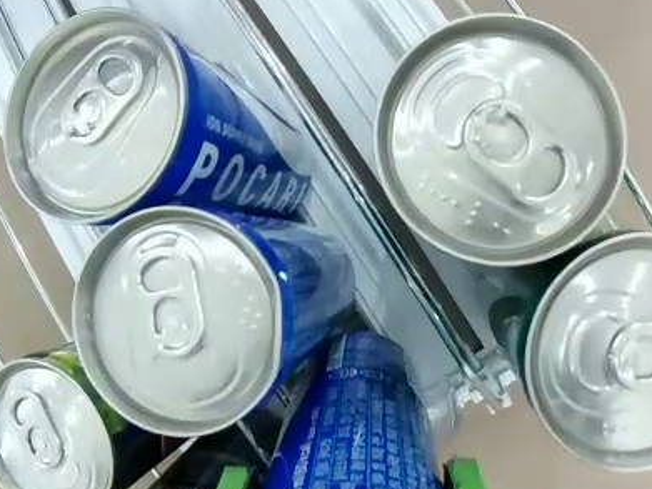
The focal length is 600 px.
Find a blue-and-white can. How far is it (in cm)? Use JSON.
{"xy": [200, 307], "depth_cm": 12.9}
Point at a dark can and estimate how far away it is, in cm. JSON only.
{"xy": [62, 454], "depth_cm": 15.8}
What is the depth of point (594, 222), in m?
0.12
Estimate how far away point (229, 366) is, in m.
0.13
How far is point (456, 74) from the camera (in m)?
0.12
